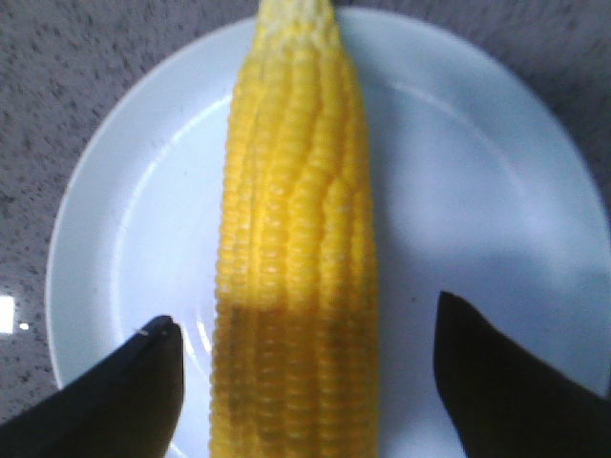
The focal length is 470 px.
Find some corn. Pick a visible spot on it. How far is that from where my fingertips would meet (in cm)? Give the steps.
Where the fingertips would meet: pixel (314, 346), depth ~ 11.7 cm
Corn: pixel (296, 352), depth ~ 11.6 cm
Ahead = object depth - fingertip depth = 11.6 - 11.7 = -0.1 cm
Right of the fingertips ~ -0.4 cm
Down from the fingertips ~ 0.1 cm
Straight-line distance = sqrt(ahead**2 + right**2 + down**2) = sqrt((-0.1)**2 + (-0.4)**2 + 0.1**2) = 0.4 cm
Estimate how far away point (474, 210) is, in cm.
15.2
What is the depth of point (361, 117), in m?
0.135
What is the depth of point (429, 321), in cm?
15.6
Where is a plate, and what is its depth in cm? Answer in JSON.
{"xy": [491, 218], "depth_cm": 15.0}
